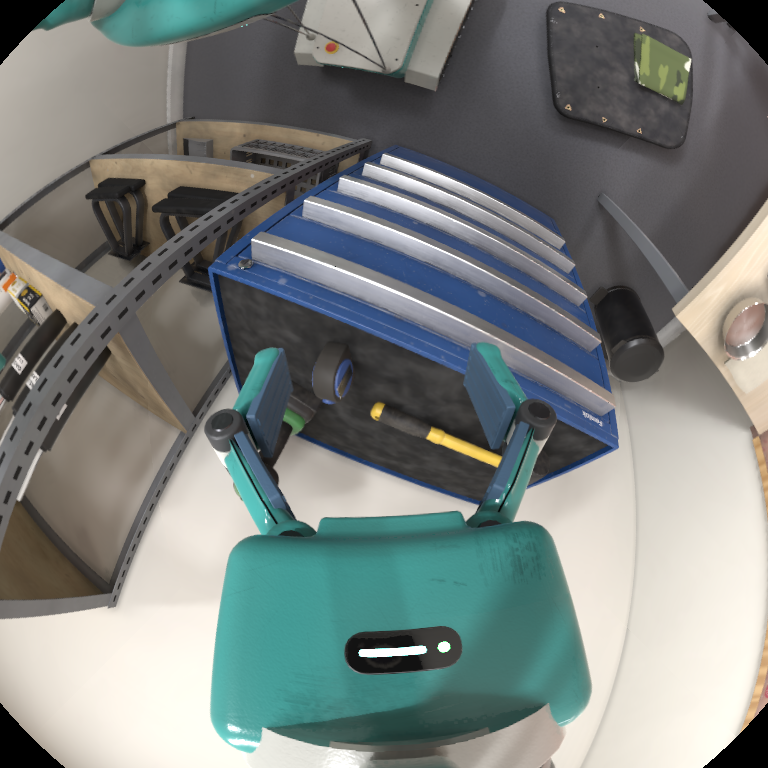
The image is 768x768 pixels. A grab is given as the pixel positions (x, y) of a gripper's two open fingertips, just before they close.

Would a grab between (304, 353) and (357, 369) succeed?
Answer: Yes

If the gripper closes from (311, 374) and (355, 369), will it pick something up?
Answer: Yes

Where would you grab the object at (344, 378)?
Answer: [[306, 364], [359, 381]]

